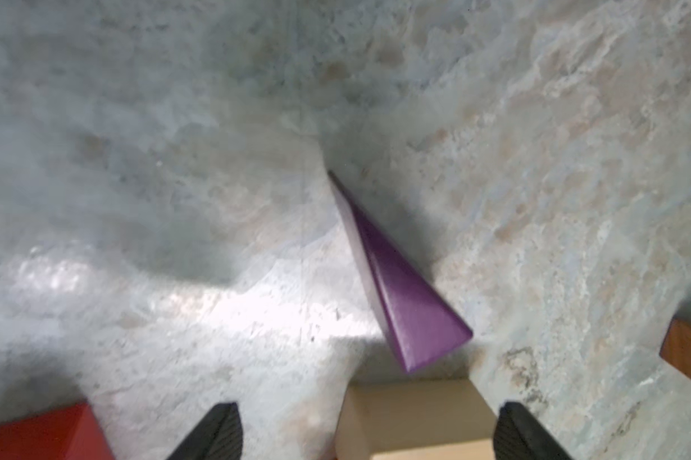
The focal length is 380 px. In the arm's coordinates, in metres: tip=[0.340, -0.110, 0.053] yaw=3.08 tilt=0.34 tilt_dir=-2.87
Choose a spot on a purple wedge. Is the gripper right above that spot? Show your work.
Purple wedge: at (407, 311)
Going straight down, the gripper lands at: (326, 315)
Gap right in the picture: about 0.018 m
Gap up in the picture: about 0.017 m
Picture right, in the arm's axes = (cos(yaw), sin(yaw)) = (cos(3.08), sin(3.08)) = (-0.998, 0.062)
Picture up, in the arm's axes = (-sin(yaw), cos(yaw)) = (-0.062, -0.998)
Move = gap right * picture right + gap up * picture up = 0.018 * (-0.998, 0.062) + 0.017 * (-0.062, -0.998) = (-0.019, -0.016) m
New position = tip + move = (0.340, -0.110) + (-0.019, -0.016) = (0.321, -0.126) m
Length of the move = sqrt((-0.019)^2 + (-0.016)^2) = 0.025 m
Lined up (within 0.02 m)? 0.025 >= 0.02, so no
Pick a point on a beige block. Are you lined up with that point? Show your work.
Beige block: at (416, 446)
Going straight down, the gripper lands at: (326, 315)
Gap right in the picture: about 0.024 m
Gap up in the picture: about -0.038 m
Picture right, in the arm's axes = (cos(yaw), sin(yaw)) = (cos(3.08), sin(3.08)) = (-0.998, 0.062)
Picture up, in the arm's axes = (-sin(yaw), cos(yaw)) = (-0.062, -0.998)
Move = gap right * picture right + gap up * picture up = 0.024 * (-0.998, 0.062) + (-0.038) * (-0.062, -0.998) = (-0.022, 0.039) m
New position = tip + move = (0.340, -0.110) + (-0.022, 0.039) = (0.318, -0.071) m
Length of the move = sqrt((-0.022)^2 + 0.039^2) = 0.045 m
Lined up (within 0.02 m)? 0.045 >= 0.02, so no
